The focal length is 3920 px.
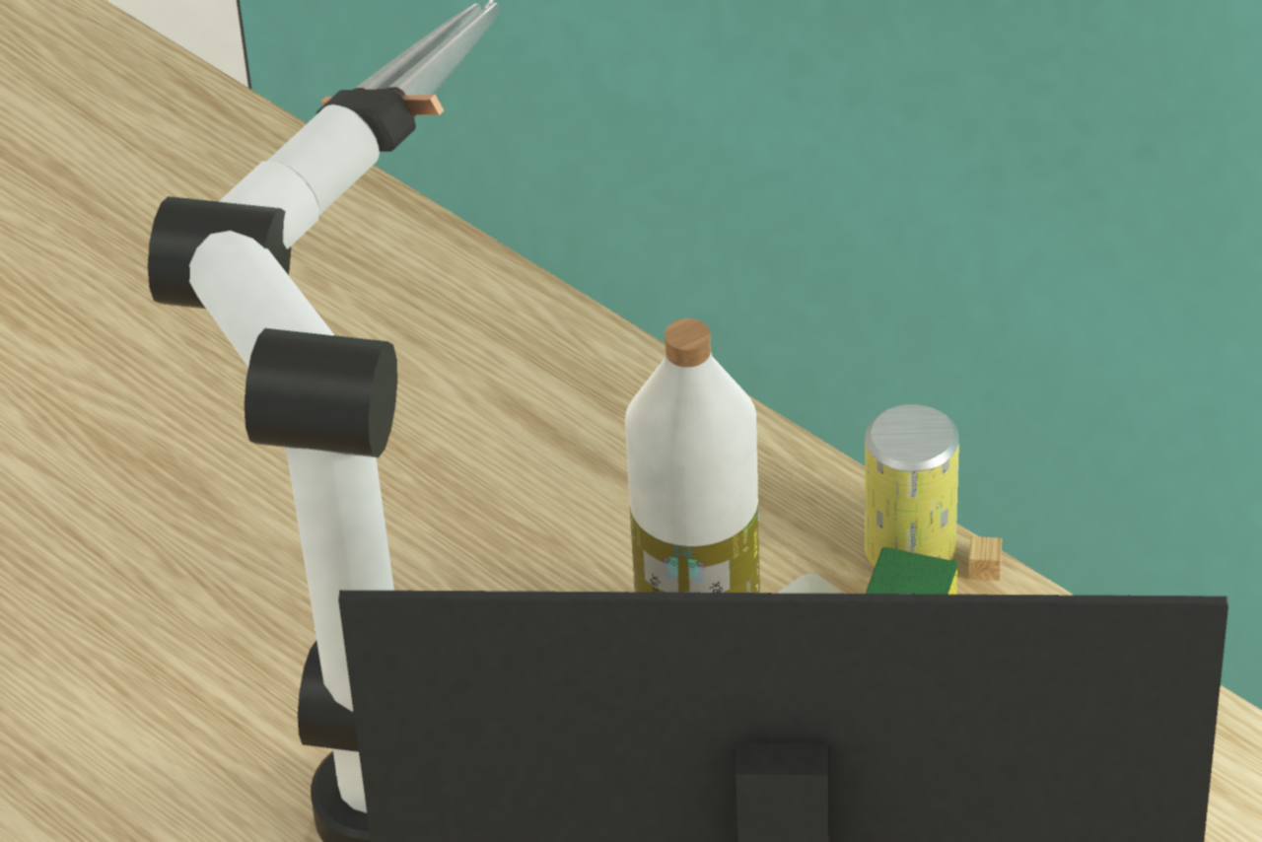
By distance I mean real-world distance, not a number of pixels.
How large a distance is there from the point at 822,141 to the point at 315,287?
43.6 cm

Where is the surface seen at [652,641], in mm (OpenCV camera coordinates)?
(12, 129, 2305)

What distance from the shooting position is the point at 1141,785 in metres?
2.377

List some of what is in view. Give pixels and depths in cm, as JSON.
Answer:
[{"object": "block", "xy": [985, 558], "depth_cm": 281.4}, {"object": "can", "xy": [911, 482], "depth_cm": 275.4}]

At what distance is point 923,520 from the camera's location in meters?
2.782

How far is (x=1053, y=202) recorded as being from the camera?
9.919 feet

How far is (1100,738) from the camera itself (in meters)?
2.349

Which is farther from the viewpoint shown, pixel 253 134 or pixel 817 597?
pixel 253 134

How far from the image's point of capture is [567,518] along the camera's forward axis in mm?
2890

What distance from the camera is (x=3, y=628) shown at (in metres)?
2.833

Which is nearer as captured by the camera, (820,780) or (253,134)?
(820,780)

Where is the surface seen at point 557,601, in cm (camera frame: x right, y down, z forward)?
(-4.3, 10.5, 228.4)

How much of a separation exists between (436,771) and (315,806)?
286mm

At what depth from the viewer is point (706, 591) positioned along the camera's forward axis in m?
2.684

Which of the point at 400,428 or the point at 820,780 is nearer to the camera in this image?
the point at 820,780

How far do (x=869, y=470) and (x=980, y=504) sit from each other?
0.560m

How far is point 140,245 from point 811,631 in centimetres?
100.0

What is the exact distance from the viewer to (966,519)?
3346 millimetres
